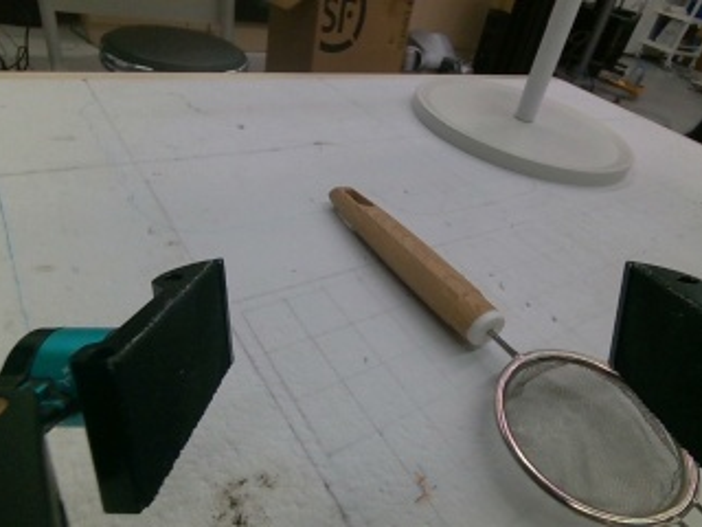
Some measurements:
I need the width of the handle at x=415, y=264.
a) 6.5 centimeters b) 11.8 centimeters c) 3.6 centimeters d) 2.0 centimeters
d
